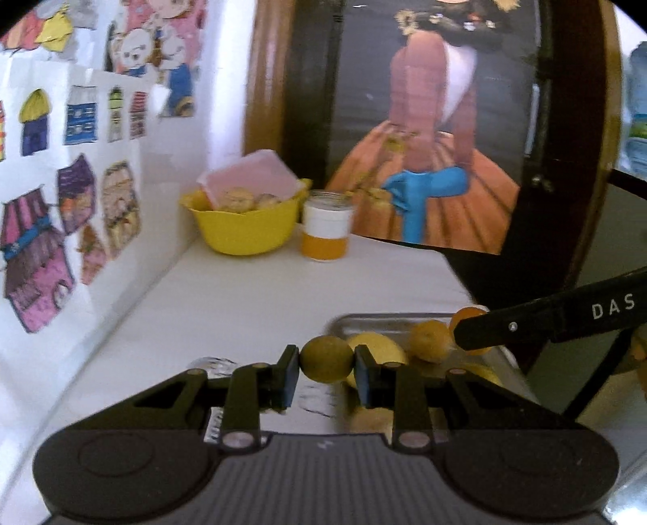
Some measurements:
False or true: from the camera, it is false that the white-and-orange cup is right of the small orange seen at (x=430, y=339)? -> true
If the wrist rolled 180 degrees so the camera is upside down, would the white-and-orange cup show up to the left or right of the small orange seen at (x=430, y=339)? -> right
